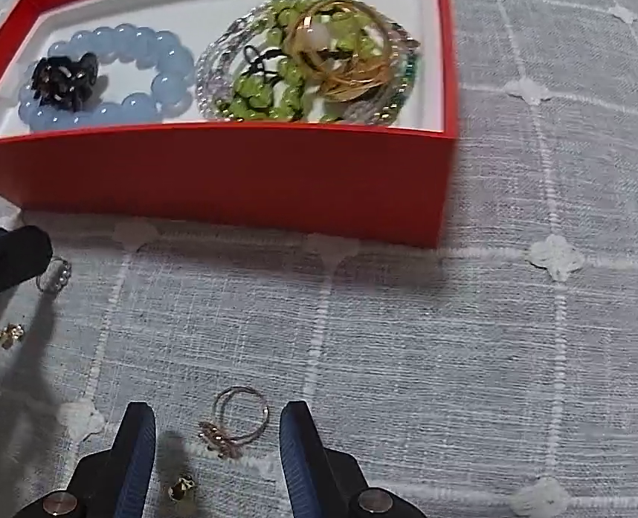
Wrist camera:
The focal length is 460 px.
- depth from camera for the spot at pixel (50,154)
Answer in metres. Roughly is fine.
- 0.12 metres
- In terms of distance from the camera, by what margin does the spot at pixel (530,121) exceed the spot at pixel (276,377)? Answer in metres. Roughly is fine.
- 0.02 metres
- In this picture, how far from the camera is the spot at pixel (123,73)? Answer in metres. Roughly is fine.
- 0.14 metres
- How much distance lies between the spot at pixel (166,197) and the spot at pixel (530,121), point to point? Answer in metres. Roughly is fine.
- 0.13 metres
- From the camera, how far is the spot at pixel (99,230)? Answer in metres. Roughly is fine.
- 0.16 metres
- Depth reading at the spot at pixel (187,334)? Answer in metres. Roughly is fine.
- 0.14 metres
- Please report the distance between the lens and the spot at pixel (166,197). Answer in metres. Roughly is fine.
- 0.14 metres
